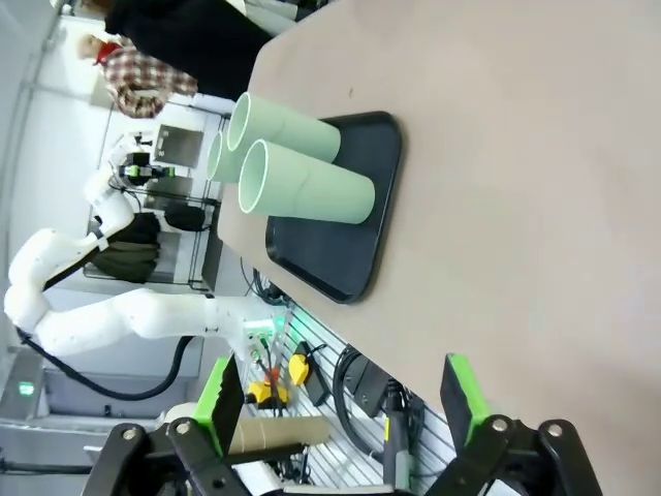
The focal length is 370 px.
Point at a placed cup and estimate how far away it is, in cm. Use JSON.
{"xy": [283, 183], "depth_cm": 39.7}
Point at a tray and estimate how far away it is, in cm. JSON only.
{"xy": [334, 255], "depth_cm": 54.6}
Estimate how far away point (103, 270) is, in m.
3.597
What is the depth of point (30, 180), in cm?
306.0
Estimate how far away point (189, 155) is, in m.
4.022
